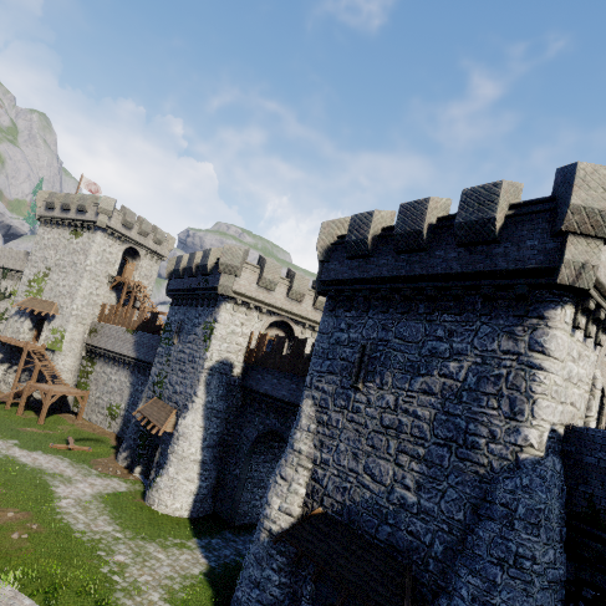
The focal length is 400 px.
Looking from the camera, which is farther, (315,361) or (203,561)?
(203,561)

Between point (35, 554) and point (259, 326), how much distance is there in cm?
1688

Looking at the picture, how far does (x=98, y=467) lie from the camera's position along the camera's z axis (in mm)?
28603

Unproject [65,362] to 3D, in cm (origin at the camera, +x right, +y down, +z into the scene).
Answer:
(-2482, 639, 4176)

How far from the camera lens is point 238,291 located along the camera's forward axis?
86.4 feet

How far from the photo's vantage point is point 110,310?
145ft

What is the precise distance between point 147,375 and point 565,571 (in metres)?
34.6

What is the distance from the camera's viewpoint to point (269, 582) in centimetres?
1457

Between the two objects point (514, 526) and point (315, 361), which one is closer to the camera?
point (514, 526)

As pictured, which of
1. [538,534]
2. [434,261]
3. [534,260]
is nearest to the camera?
[538,534]

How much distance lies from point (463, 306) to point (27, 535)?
2107cm

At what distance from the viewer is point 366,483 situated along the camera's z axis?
1338 centimetres

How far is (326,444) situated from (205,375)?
1250 cm

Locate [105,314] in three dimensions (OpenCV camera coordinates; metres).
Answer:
(-21.90, 1.41, 44.67)

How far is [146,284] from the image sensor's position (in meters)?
51.3

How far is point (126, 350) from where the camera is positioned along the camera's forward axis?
1542 inches

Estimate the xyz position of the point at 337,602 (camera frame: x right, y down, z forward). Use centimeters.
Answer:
(106, 915, 1138)

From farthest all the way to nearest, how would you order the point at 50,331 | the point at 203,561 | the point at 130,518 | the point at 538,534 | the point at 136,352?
the point at 50,331 > the point at 136,352 > the point at 130,518 > the point at 203,561 > the point at 538,534

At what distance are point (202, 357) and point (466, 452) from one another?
18900 mm

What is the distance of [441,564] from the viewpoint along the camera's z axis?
418 inches

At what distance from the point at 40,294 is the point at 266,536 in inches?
1651

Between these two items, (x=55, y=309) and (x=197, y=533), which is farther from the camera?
(x=55, y=309)

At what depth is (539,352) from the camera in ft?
34.6
